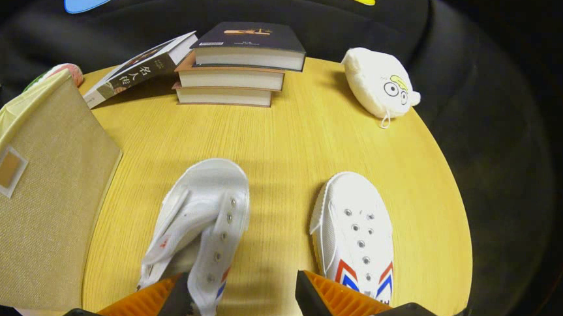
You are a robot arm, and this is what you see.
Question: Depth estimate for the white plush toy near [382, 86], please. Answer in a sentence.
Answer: That's 351 millimeters.

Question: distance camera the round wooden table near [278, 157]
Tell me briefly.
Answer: Roughly 293 millimeters.

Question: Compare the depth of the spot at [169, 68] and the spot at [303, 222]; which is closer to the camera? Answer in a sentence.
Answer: It looks like the spot at [303, 222] is nearer.

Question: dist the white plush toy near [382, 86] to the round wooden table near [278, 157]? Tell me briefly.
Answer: Approximately 259 millimeters.

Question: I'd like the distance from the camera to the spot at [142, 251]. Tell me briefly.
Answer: Close to 181 millimeters.

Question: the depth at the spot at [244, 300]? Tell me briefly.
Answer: Looks like 165 millimeters.

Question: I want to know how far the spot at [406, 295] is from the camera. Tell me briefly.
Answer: Somewhere near 179 millimeters.

